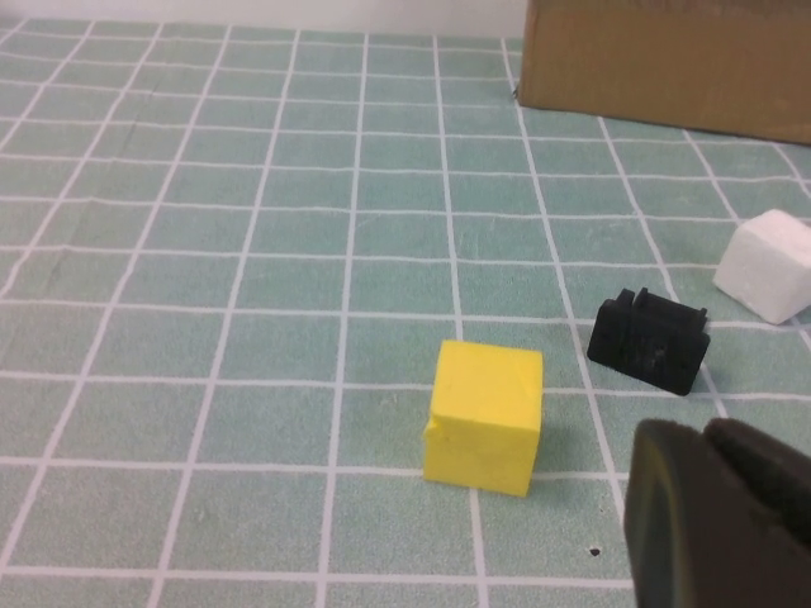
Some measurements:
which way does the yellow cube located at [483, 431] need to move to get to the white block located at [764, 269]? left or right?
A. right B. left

A.

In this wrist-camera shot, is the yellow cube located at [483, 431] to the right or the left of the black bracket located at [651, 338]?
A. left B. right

A.

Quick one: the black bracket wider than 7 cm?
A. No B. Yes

A.

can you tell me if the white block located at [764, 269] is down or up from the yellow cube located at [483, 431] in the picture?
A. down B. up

B.

